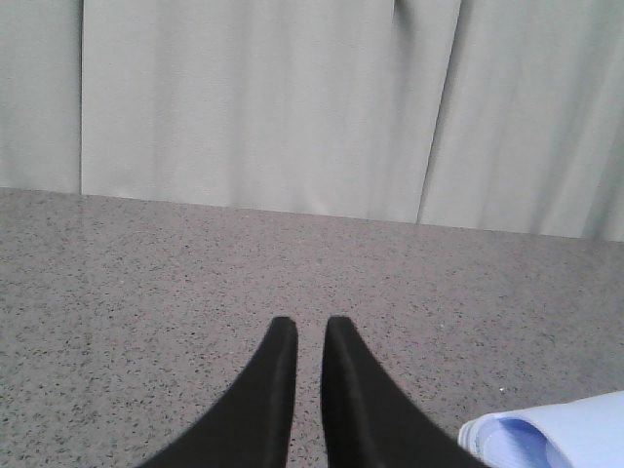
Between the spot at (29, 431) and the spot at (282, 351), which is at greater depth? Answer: Farther: the spot at (29, 431)
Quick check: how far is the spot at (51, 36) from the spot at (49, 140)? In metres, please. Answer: It comes to 0.118 m.
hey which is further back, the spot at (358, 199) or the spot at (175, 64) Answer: the spot at (358, 199)
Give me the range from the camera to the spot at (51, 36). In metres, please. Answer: About 0.525 m from the camera.
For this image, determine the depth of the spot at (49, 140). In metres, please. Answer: Roughly 0.568 m from the viewpoint.
